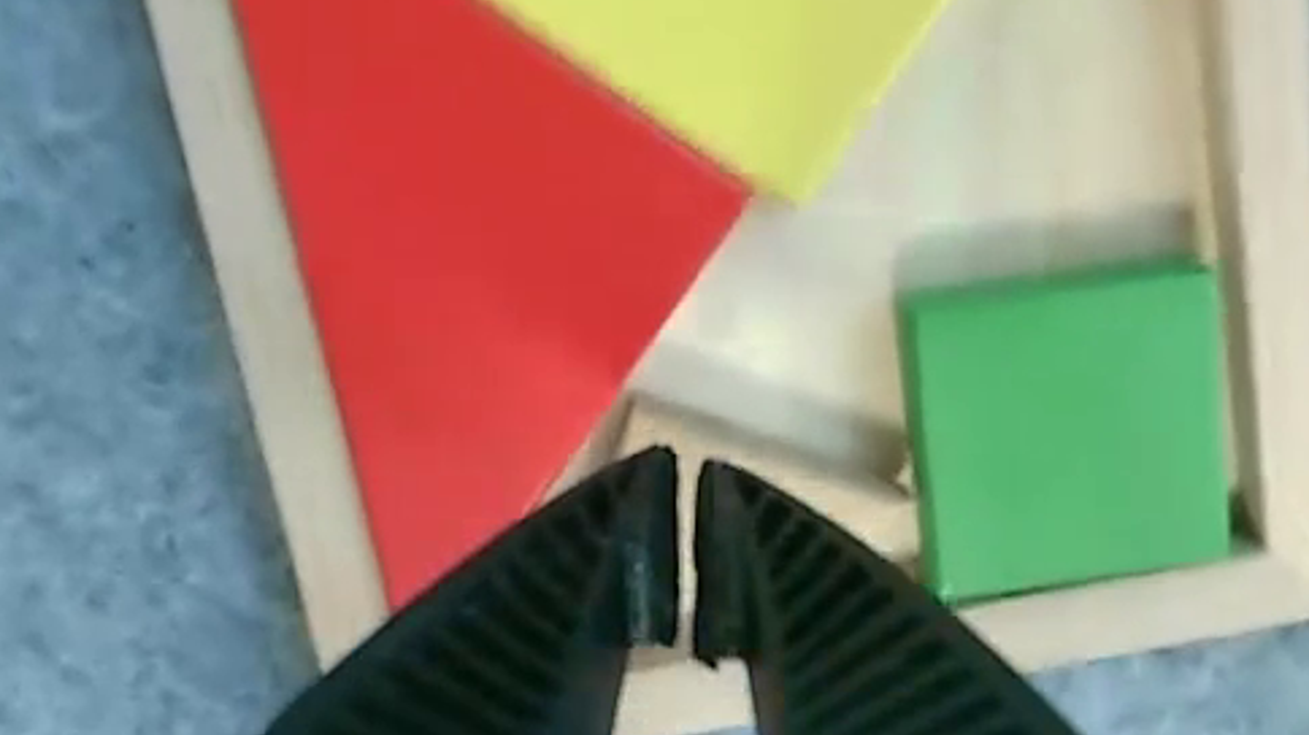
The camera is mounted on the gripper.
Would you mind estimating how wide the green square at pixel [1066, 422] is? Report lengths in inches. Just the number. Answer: 1.4
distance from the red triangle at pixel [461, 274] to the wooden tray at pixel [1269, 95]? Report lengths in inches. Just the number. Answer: 3.5
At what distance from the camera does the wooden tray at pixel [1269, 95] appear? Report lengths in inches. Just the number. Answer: 5.3
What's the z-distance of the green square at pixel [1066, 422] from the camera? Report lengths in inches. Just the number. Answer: 5.4
